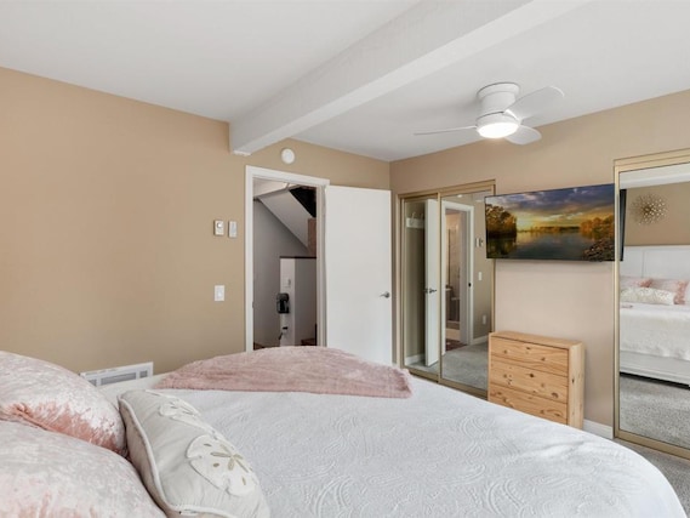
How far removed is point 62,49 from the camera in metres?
2.04

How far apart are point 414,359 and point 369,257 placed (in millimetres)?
1355

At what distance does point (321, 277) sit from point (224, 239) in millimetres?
1043

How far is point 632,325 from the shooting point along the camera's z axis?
9.06ft

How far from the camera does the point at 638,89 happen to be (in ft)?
7.99

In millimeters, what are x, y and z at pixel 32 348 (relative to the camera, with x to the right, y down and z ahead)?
(-1900, 546, 2333)

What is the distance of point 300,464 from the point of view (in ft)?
3.84

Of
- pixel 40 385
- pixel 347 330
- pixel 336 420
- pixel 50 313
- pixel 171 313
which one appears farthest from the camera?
pixel 347 330

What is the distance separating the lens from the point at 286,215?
537cm

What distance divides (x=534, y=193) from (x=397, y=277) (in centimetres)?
174

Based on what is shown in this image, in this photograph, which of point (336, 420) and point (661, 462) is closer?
point (336, 420)

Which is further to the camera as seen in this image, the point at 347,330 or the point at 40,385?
the point at 347,330

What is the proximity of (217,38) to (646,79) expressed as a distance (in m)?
2.52

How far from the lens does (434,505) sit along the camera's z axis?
3.20 ft

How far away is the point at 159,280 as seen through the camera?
2798 mm

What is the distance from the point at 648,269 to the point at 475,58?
197cm

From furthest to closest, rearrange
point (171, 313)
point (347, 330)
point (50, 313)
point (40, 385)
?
point (347, 330)
point (171, 313)
point (50, 313)
point (40, 385)

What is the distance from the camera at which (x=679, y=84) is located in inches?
93.1

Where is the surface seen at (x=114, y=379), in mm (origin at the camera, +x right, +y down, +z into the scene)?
(-1567, 817, 2607)

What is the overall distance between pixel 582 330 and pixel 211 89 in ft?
10.5

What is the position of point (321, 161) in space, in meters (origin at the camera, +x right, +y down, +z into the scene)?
(-0.23, -0.96, 3.78)

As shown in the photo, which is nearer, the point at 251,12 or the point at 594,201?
the point at 251,12

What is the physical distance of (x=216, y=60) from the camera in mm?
2140
